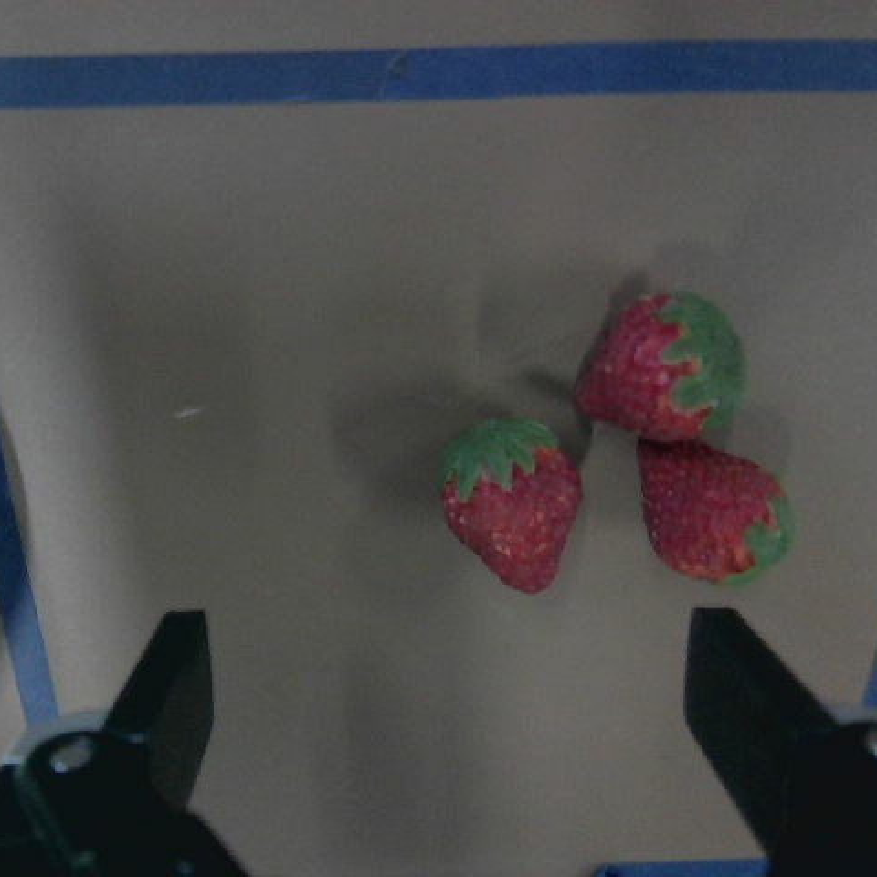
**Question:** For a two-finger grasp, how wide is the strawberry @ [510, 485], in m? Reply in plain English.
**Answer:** That'd be about 0.029 metres.

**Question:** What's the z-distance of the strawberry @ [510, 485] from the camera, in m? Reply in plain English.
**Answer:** I'd say 0.181 metres.

